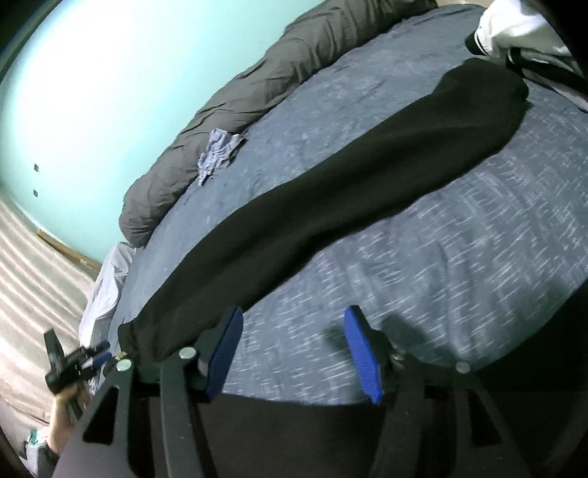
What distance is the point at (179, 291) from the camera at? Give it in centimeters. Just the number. 30.3
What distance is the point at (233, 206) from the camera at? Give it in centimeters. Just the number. 40.7
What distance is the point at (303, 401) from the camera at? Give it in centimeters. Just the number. 14.0
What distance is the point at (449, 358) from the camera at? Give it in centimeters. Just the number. 9.5
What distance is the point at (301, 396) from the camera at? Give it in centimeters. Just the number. 14.4
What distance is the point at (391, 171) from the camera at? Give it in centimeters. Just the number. 16.7
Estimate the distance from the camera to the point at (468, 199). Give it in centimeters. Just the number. 12.6
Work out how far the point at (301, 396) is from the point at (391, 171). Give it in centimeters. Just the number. 19.2
